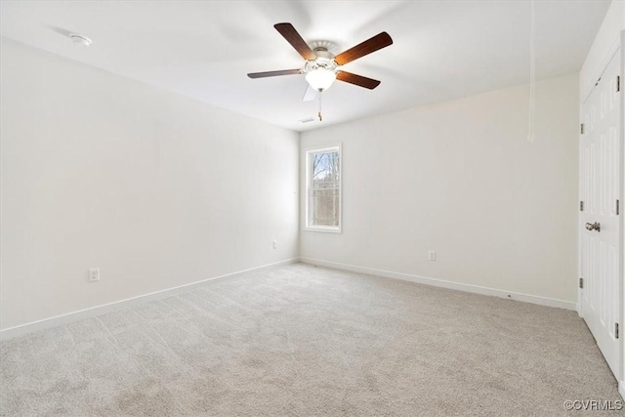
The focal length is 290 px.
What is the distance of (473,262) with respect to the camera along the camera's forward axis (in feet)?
11.9

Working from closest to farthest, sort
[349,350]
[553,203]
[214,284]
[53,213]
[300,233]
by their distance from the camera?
[349,350] → [53,213] → [553,203] → [214,284] → [300,233]

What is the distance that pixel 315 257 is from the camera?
5230 millimetres

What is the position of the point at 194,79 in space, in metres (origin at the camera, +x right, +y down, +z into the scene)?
(-1.31, -1.43, 3.17)

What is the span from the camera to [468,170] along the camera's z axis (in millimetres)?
3652

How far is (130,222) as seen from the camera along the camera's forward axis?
315 cm

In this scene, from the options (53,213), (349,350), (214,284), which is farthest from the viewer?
(214,284)

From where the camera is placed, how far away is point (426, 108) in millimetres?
3973

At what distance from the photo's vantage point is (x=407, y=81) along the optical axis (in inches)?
126

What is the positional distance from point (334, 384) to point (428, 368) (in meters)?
0.68

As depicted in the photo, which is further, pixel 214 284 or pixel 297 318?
pixel 214 284

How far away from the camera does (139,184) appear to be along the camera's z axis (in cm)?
322

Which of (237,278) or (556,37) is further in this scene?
(237,278)

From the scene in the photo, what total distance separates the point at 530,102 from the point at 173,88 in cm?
413

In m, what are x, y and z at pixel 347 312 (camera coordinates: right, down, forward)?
(0.36, 1.09, 3.00)

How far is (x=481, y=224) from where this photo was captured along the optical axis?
3.57 meters

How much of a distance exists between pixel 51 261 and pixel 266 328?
207 centimetres

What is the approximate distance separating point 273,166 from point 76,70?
9.06 ft

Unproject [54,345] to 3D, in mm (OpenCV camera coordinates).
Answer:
(-2083, 1102, 2299)

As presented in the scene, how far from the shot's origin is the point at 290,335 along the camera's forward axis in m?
2.47

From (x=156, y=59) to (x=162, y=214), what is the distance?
66.6 inches

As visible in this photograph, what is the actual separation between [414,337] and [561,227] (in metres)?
2.12

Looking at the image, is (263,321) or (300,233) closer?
(263,321)
